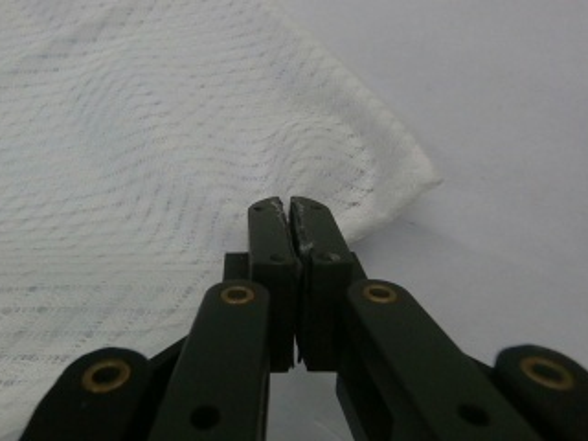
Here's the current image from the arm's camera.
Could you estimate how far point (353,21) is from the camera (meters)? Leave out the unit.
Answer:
0.222
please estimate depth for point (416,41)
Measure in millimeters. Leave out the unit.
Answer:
215
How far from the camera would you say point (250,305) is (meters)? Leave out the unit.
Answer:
0.071
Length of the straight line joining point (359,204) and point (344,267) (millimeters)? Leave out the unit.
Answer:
84
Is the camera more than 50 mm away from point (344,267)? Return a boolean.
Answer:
True
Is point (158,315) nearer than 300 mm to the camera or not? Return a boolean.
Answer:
True
